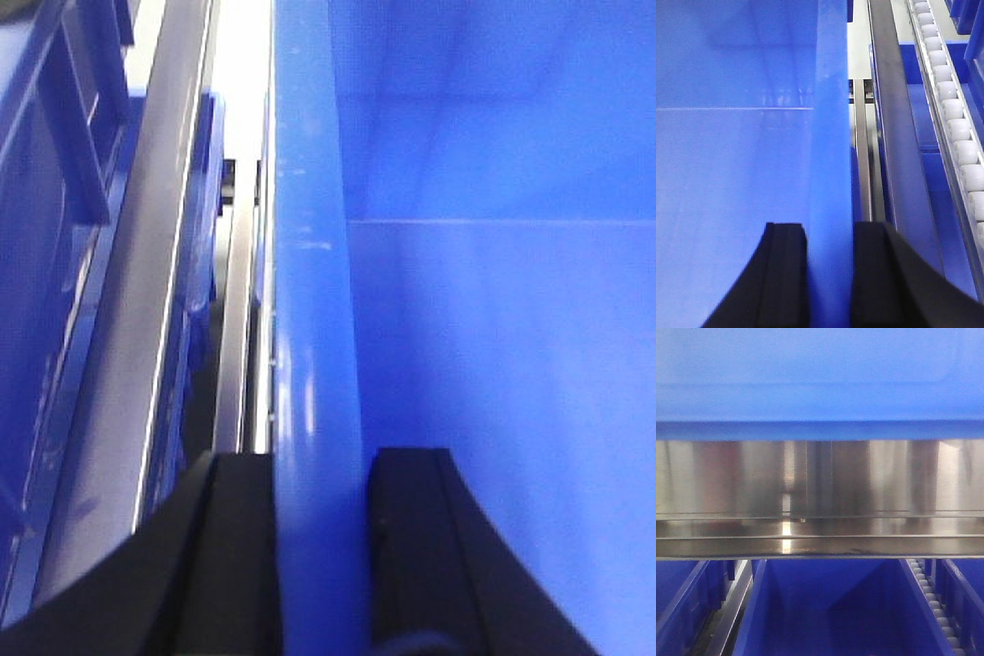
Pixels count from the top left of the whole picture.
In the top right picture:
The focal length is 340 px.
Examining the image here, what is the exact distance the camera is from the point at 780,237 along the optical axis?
10.0 centimetres

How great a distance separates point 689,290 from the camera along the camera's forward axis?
26.0 centimetres

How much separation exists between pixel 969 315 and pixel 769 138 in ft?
0.90

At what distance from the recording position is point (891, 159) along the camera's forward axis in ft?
1.13

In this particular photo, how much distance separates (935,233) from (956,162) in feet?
0.45

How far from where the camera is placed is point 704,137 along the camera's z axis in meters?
0.32

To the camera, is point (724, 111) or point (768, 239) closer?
point (768, 239)

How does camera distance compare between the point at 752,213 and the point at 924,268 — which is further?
the point at 752,213

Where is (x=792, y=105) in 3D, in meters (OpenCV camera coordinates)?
(-0.028, -0.059, 0.339)

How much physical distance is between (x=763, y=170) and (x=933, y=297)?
0.808 feet

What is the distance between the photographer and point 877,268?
0.09 m

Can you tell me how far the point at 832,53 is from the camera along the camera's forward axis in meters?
0.18

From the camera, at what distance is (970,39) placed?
0.47 meters

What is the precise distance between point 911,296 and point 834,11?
17.3 cm

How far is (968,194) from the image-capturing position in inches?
14.29

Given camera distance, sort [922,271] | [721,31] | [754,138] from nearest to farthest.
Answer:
[922,271]
[721,31]
[754,138]

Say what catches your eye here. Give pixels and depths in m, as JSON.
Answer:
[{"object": "dark bar", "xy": [893, 137], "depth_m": 0.361}]

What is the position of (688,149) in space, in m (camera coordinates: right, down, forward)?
(-0.123, -0.013, 0.318)
